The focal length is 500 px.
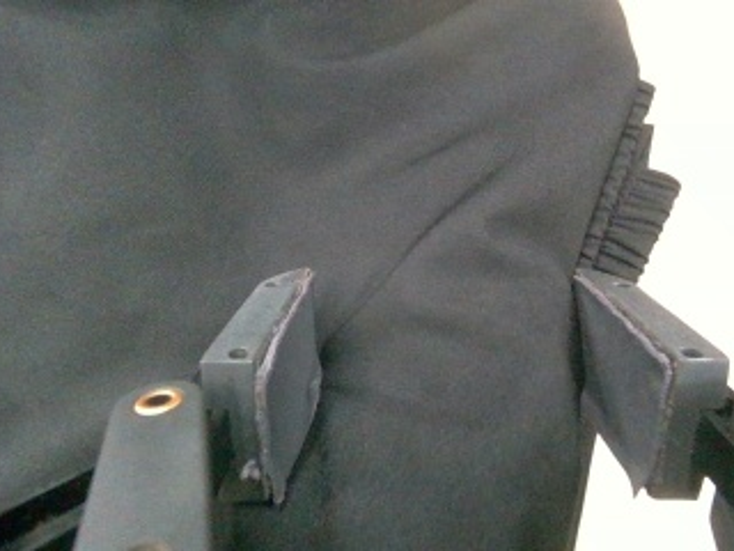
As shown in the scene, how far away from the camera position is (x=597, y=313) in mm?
91

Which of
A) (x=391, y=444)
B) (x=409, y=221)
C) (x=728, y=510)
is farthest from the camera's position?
(x=409, y=221)

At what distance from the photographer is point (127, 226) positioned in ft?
0.505

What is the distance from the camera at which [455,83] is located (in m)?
0.160

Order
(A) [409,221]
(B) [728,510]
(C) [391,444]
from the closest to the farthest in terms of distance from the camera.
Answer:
(B) [728,510], (C) [391,444], (A) [409,221]

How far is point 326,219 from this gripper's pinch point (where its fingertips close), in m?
0.050

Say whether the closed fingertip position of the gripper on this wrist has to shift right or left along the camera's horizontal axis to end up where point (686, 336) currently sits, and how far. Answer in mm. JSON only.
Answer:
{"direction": "right", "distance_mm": 33}

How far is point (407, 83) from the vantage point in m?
0.163

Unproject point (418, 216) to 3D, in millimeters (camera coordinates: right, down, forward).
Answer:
(14, -16, 135)

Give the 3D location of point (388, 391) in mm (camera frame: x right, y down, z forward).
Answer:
(5, 24, 104)

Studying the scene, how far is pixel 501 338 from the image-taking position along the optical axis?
0.355 ft

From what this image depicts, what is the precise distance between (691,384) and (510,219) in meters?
0.066

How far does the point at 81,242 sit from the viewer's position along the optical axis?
0.488 ft

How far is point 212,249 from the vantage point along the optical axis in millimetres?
153

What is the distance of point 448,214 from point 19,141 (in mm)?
148

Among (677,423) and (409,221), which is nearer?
(677,423)

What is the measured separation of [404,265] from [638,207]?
70 millimetres

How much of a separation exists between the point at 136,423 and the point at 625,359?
7.4 centimetres

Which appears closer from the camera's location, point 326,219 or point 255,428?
point 255,428

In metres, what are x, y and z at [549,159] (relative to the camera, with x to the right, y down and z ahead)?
(0.051, -0.033, 0.137)

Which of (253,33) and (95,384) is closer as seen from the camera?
(95,384)

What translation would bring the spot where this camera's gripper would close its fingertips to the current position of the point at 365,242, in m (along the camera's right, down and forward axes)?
(-0.016, -0.017, 0.022)

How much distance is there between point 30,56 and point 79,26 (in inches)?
0.80

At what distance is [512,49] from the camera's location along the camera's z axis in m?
0.162

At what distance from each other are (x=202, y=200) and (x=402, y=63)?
8.0 centimetres

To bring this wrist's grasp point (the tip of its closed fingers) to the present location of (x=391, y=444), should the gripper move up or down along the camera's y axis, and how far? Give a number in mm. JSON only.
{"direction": "down", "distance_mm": 25}

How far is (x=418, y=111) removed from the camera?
16.0 cm
